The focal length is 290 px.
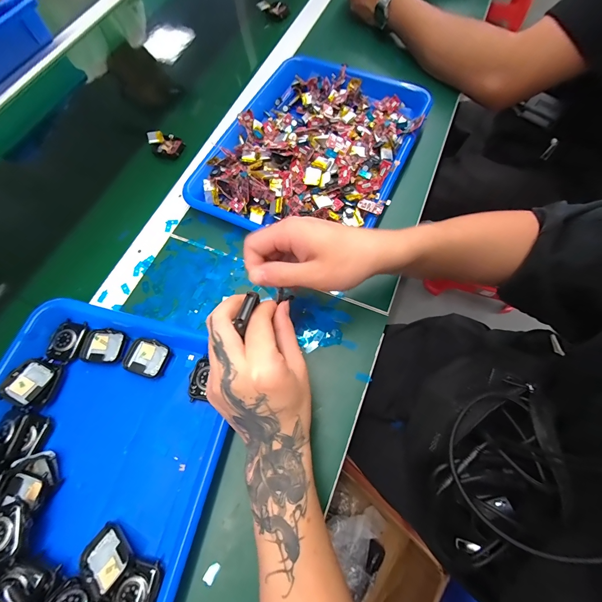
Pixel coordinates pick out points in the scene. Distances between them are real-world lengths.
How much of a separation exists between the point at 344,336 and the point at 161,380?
0.204m

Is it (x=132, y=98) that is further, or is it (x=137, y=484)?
(x=132, y=98)

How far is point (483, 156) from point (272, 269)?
70.5 centimetres

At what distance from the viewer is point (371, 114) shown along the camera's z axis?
0.422 m

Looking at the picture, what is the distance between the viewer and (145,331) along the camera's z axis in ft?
1.043

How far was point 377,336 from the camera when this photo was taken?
1.082ft

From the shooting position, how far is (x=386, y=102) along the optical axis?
1.423 ft

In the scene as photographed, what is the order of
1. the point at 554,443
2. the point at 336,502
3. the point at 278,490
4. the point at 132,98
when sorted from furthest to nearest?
1. the point at 132,98
2. the point at 336,502
3. the point at 554,443
4. the point at 278,490

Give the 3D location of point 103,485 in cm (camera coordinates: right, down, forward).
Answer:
(-18.8, 17.6, 27.6)

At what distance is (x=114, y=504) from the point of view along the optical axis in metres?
0.272

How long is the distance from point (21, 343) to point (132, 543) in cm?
22.8

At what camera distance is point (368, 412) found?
45.8cm

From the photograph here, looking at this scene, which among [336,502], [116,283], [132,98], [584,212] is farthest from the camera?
[132,98]

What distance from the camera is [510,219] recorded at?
31.1cm

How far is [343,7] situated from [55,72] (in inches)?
23.32

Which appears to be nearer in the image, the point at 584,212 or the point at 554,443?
the point at 584,212

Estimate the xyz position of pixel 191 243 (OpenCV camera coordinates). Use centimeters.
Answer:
(-14.5, -7.6, 38.2)

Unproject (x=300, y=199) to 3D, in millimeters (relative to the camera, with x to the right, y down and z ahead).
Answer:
(0, -123, 351)

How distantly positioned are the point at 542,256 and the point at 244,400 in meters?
0.304

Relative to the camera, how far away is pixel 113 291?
358 mm

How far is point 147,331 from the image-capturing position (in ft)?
1.040

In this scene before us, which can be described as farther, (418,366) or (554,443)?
(418,366)

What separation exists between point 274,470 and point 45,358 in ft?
0.927
